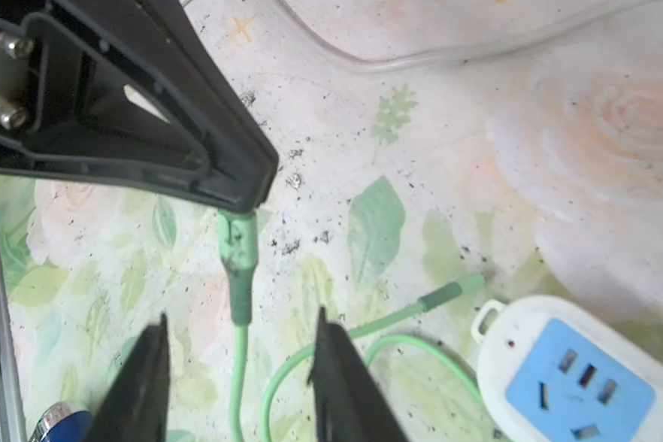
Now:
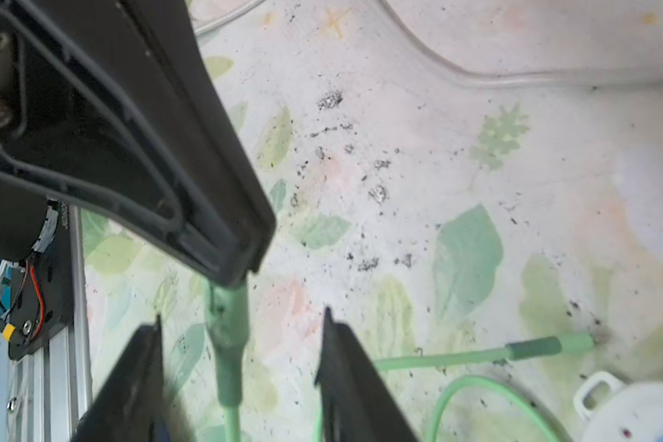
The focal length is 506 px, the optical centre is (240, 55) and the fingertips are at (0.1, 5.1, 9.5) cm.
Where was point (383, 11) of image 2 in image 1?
[286, 14]
